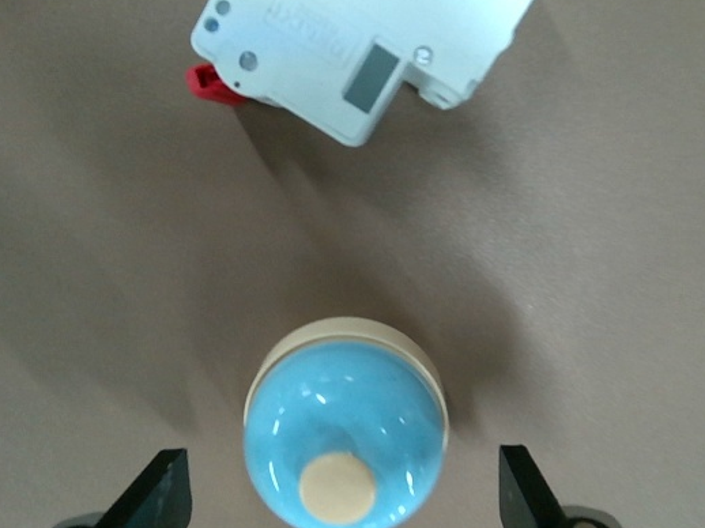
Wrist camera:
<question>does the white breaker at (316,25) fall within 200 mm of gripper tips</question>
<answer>Yes.</answer>
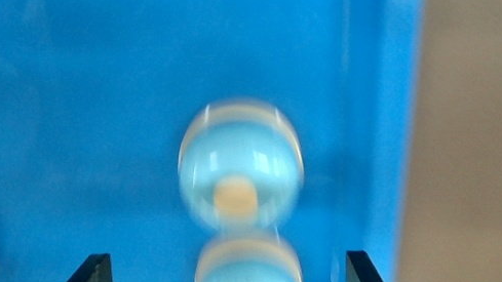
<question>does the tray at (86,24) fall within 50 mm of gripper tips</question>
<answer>No.</answer>
